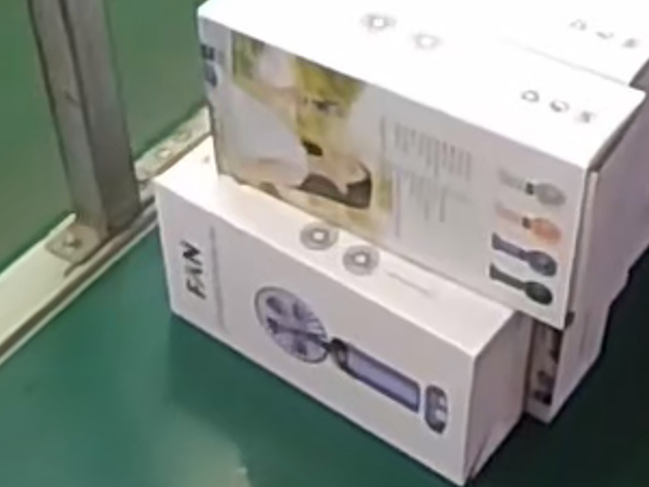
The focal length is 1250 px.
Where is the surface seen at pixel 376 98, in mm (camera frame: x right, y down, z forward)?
(21, -60, 516)

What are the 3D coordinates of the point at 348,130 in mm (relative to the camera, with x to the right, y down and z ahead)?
(10, -49, 537)

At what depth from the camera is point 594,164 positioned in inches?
18.56

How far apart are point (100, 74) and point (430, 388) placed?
237mm

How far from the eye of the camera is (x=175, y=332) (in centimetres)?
66.7

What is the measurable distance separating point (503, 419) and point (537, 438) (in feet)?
0.081

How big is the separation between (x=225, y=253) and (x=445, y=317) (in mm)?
123

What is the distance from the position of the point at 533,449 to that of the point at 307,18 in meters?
0.239

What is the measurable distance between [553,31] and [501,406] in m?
0.182

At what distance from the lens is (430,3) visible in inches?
21.51

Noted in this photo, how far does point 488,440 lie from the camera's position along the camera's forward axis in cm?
59.9

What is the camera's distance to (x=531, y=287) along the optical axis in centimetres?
52.8

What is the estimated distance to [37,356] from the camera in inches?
25.91

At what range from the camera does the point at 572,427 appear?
61.9 centimetres

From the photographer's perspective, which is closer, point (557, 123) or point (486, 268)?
point (557, 123)

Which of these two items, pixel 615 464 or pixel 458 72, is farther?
pixel 615 464

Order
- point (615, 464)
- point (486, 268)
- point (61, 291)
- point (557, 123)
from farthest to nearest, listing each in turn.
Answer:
point (61, 291) > point (615, 464) > point (486, 268) > point (557, 123)

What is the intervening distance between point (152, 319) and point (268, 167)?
130mm

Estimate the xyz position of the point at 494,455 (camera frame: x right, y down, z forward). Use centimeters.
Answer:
(8.2, 10.3, 61.3)

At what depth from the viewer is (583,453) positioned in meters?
0.611

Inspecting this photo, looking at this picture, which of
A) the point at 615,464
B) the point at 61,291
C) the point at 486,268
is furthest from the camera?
the point at 61,291

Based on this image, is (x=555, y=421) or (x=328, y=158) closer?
(x=328, y=158)

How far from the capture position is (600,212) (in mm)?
494
